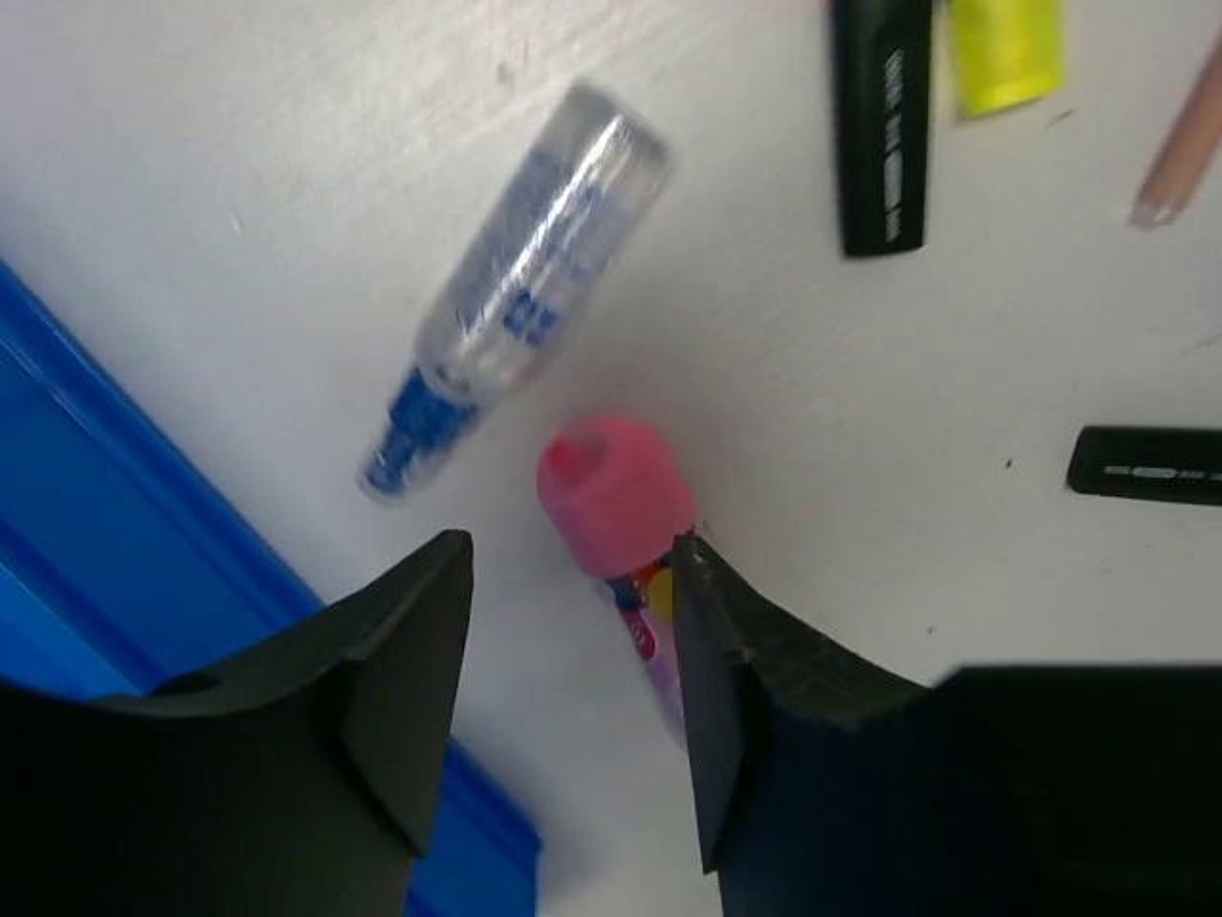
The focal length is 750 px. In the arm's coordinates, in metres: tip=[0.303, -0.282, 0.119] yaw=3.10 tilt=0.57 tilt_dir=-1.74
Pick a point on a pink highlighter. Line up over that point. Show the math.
Pink highlighter: pixel (617, 497)
Where the gripper would land: (558, 422)
Error right in the picture ≈ 0.016 m
Error up in the picture ≈ -0.012 m
Picture right, in the arm's axes = (cos(yaw), sin(yaw)) = (cos(3.10), sin(3.10)) = (-0.999, 0.042)
Picture up, in the arm's axes = (-sin(yaw), cos(yaw)) = (-0.042, -0.999)
Move = error right × picture right + error up × picture up = 0.016 × (-0.999, 0.042) + (-0.012) × (-0.042, -0.999) = (-0.015, 0.013) m
New position = tip + move = (0.303, -0.282) + (-0.015, 0.013) = (0.288, -0.269) m
Distance to move = √((-0.015)² + 0.013²) = 0.01985 m
Lined up before moving (within 0.02 m)? 0.01985 < 0.02, so yes
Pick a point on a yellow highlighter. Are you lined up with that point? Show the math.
Yellow highlighter: pixel (1003, 39)
Where the gripper would land: (558, 422)
Error right in the picture ≈ 0.120 m
Error up in the picture ≈ 0.109 m
Picture right, in the arm's axes = (cos(yaw), sin(yaw)) = (cos(3.10), sin(3.10)) = (-0.999, 0.042)
Picture up, in the arm's axes = (-sin(yaw), cos(yaw)) = (-0.042, -0.999)
Move = error right × picture right + error up × picture up = 0.120 × (-0.999, 0.042) + 0.109 × (-0.042, -0.999) = (-0.124, -0.104) m
New position = tip + move = (0.303, -0.282) + (-0.124, -0.104) = (0.179, -0.386) m
Distance to move = √((-0.124)² + (-0.104)²) = 0.162 m
Lined up (within 0.02 m)? 0.162 ≥ 0.02, so no
